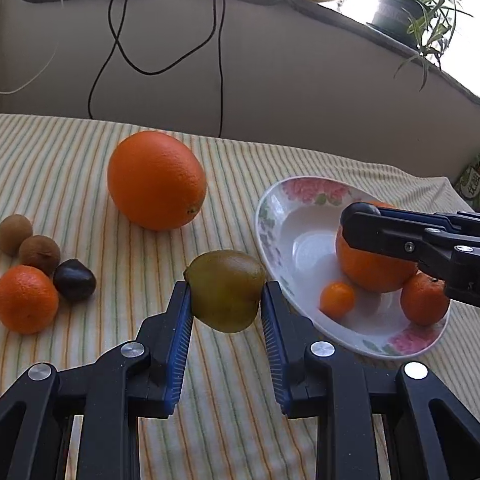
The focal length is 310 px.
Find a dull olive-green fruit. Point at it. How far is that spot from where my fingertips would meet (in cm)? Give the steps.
Where the fingertips would meet: at (226, 292), depth ≈ 13.1 cm
Dull olive-green fruit: at (226, 281), depth ≈ 10.2 cm
Ahead = object depth - fingertip depth = 10.2 - 13.1 = -2.9 cm
Right of the fingertips ≈ 0.0 cm
Down from the fingertips ≈ -1.1 cm
Distance = √(ahead² + right² + down²) = √((-2.9)² + 0.0² + (-1.1)²) = 3.1 cm
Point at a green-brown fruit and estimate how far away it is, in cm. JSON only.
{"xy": [15, 229], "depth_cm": 16.3}
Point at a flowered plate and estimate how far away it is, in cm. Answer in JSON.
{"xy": [299, 210], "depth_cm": 25.2}
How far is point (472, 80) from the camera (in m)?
1.30
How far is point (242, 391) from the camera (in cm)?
14.4
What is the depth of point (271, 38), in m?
0.45
